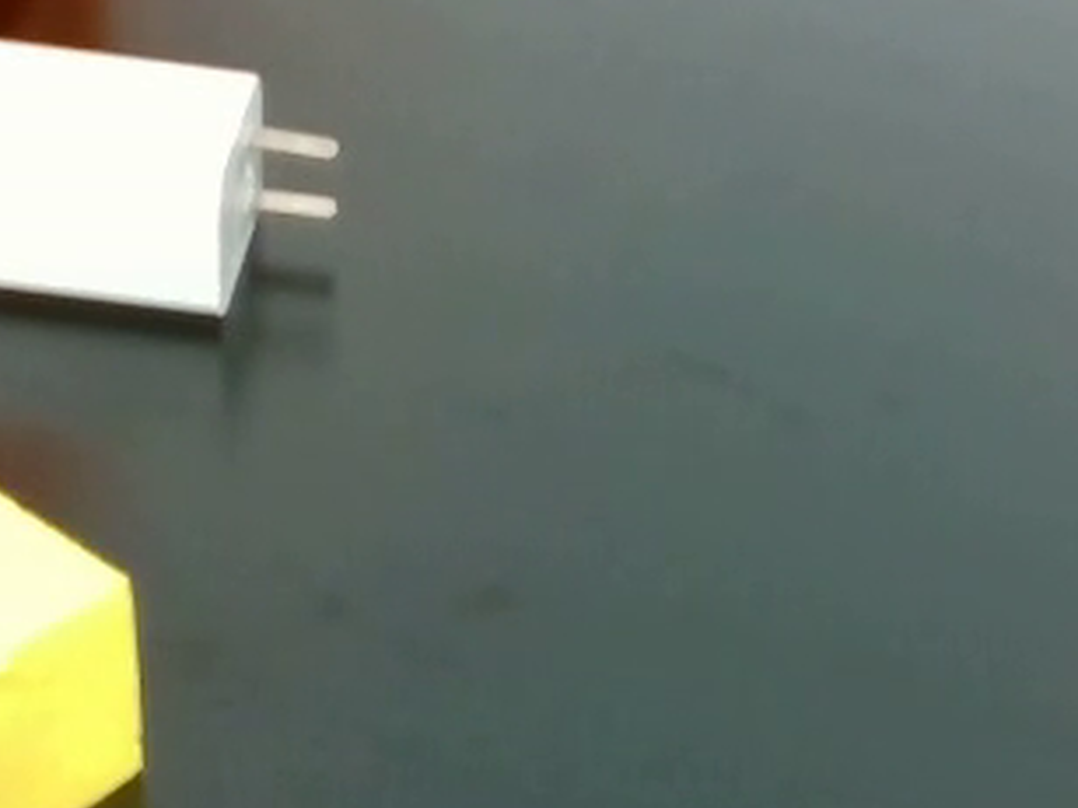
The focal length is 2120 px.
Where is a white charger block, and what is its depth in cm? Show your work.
Location: (92, 176)
Endpoints: (108, 303), (138, 60)
Apparent size = √((138 - 108)² + (303 - 60)²) = 245 px
Real size ≈ 4.6 cm
Distance = focal length × real size / apparent size = 2120 × 4.6 / 245 = 39.8 cm
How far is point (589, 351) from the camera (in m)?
0.390
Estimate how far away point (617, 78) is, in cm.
47.4
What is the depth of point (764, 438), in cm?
37.5
